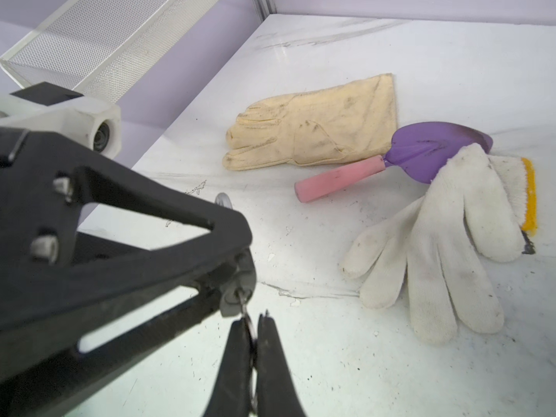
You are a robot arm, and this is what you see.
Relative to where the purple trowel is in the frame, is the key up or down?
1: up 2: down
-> 2
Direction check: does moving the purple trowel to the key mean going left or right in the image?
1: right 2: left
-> 2
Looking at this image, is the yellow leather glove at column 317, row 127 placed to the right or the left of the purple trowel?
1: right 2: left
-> 2
